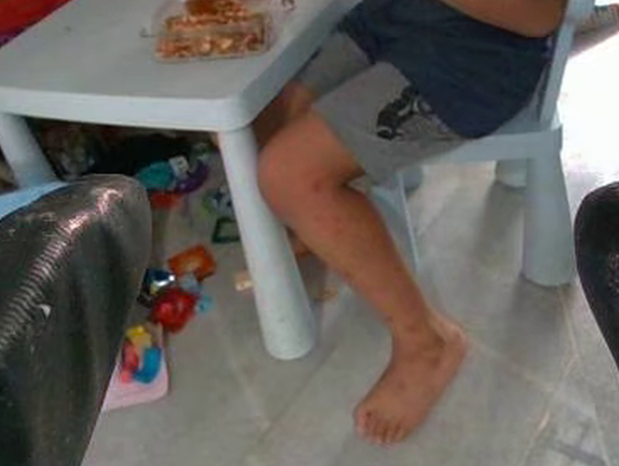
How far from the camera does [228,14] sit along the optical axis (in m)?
0.904

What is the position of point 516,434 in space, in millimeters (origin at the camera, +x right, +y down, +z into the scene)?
(273, 264, 928)

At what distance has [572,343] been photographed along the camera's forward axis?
3.299ft

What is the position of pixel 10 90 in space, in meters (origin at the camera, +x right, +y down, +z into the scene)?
(-0.415, -0.198, 0.942)

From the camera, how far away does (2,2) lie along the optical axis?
1.183 meters

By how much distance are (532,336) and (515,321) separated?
1.40 inches

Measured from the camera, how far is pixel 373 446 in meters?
0.956

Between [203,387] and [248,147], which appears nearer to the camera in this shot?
[248,147]

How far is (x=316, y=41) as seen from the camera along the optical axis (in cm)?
93.5

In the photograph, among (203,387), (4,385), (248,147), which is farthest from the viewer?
(203,387)

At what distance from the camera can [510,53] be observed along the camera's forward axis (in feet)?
2.778

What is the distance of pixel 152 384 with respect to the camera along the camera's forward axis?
1.087 metres

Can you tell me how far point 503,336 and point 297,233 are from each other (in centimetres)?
37.8

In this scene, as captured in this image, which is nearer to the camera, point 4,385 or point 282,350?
point 4,385

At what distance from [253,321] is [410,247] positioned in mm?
285

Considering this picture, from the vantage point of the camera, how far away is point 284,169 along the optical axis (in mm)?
829

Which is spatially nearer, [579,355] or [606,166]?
[579,355]

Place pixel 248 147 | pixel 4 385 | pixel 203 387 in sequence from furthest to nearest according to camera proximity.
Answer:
pixel 203 387
pixel 248 147
pixel 4 385

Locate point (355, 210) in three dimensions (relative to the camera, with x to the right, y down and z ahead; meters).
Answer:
(0.056, -0.029, 0.854)

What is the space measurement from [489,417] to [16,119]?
0.800 meters

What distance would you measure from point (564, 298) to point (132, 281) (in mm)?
1058

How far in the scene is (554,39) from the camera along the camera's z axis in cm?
85.8

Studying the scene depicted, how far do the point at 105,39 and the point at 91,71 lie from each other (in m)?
0.093
